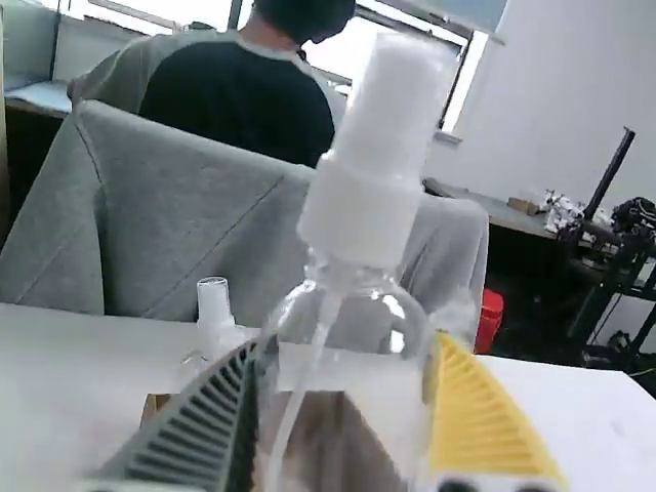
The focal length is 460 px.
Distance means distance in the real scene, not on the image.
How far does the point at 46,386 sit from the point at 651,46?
2.699 metres

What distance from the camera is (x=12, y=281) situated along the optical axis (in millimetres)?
478

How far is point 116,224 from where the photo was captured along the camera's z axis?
0.487m

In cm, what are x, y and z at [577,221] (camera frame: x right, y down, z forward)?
(101.3, -10.6, 189.2)

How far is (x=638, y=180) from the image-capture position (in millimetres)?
2303

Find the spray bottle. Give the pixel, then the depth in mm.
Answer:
(354, 309), 94 mm

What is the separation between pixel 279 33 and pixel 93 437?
688 millimetres

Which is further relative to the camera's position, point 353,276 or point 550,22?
point 550,22

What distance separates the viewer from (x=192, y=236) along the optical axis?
497mm

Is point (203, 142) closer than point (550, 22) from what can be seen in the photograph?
Yes

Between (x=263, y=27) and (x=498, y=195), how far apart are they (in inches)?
72.67

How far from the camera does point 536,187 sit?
7.683 feet

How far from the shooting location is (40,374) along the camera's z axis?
400 mm

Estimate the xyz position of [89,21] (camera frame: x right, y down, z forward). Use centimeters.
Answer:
(-93.4, -88.6, 180.9)

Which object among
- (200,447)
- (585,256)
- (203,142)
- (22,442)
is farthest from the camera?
(585,256)

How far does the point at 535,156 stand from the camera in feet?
7.521

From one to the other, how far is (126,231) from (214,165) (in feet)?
0.404

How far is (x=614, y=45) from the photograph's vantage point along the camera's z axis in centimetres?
213.9
